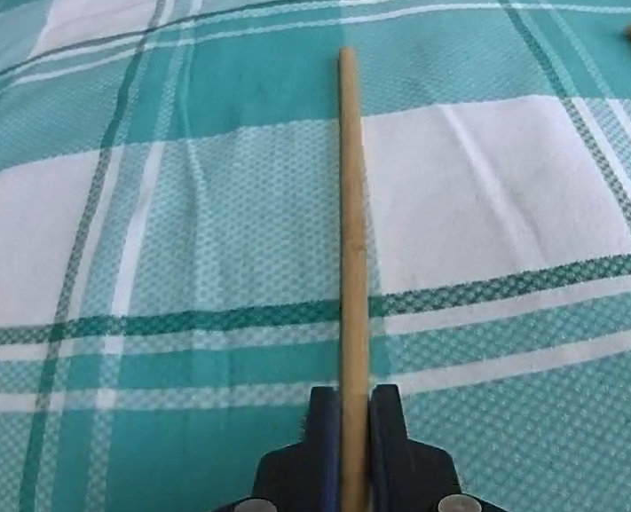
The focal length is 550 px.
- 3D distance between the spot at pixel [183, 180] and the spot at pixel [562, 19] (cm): 18.7
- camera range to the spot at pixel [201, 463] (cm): 12.4
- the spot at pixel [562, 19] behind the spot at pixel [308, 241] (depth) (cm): 6.2
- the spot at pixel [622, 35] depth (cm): 21.3
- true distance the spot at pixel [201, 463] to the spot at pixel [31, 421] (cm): 5.4
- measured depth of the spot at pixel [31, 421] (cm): 13.6
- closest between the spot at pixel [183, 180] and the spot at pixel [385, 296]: spot at pixel [385, 296]
